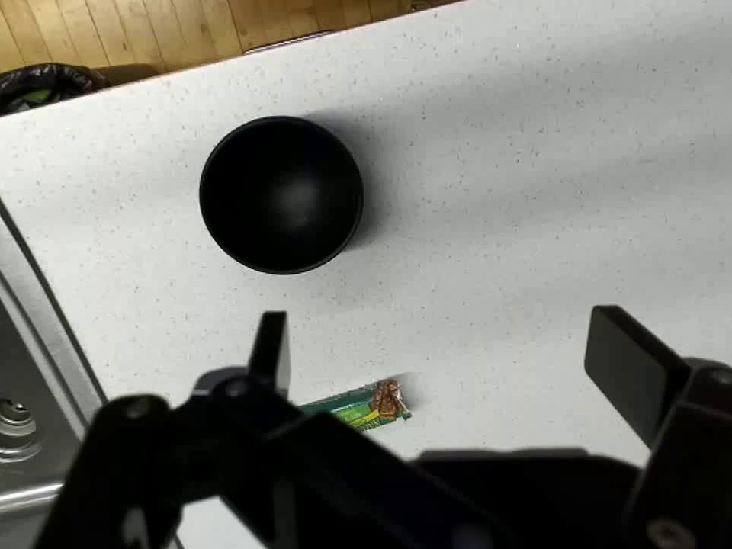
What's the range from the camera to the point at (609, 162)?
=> ~489mm
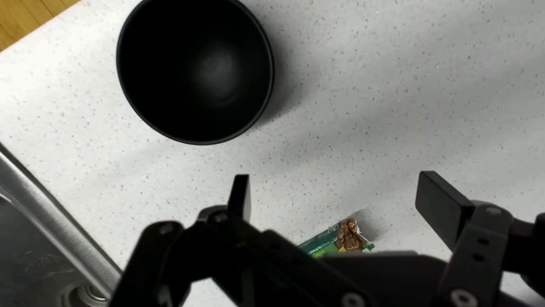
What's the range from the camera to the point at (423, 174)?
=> ~157mm
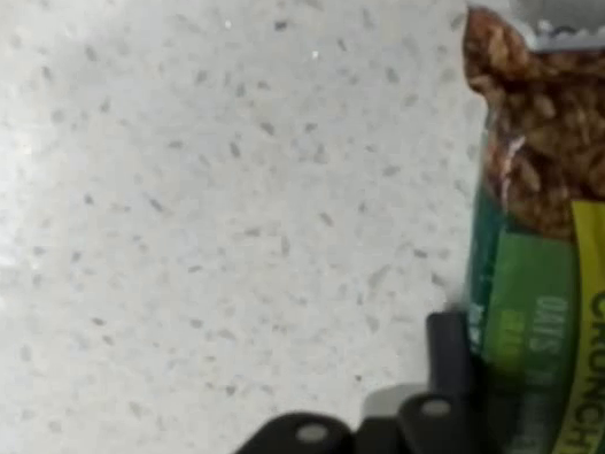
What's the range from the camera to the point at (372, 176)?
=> ~161mm
